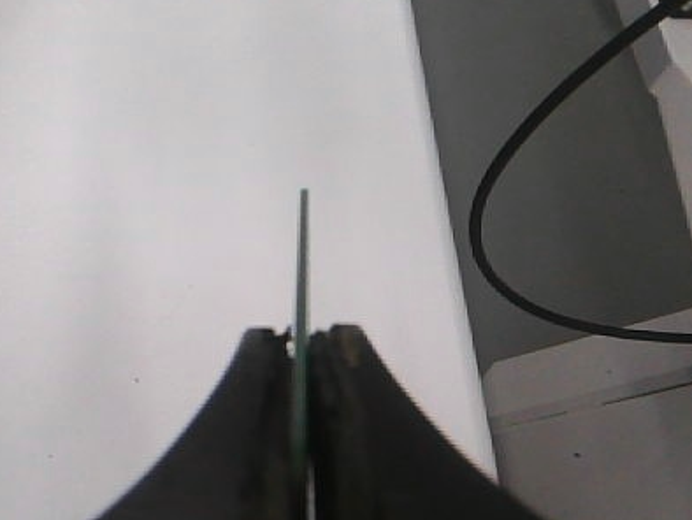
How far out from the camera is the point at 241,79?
34.1 cm

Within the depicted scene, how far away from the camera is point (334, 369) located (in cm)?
10.9

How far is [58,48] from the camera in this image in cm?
32.6

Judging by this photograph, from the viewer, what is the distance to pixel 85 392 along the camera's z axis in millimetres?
273

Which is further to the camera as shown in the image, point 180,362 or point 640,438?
point 640,438

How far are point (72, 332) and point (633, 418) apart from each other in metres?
0.511

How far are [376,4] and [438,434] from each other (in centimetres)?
31.3

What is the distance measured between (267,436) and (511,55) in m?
1.615

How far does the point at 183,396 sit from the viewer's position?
280 mm

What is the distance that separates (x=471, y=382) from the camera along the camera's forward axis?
30.9cm

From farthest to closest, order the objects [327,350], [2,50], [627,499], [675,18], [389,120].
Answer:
[627,499], [675,18], [389,120], [2,50], [327,350]

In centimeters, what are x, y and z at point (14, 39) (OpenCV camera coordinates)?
(-12.8, -8.5, 32.3)

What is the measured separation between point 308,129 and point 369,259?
2.35 inches

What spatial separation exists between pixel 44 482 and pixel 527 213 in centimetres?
123.6

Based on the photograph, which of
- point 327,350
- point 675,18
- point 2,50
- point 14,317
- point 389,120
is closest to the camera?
point 327,350

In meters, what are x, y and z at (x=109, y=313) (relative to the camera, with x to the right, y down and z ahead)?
(-0.079, 0.018, 0.285)

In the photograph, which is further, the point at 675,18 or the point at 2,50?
the point at 675,18

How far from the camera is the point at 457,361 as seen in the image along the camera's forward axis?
311 millimetres

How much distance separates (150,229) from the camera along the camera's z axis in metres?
0.302

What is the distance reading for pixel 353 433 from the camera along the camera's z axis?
93 mm

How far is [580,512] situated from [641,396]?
107 mm

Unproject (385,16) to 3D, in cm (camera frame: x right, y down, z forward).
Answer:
(1.8, -10.7, 37.5)

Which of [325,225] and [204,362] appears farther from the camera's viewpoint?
[325,225]
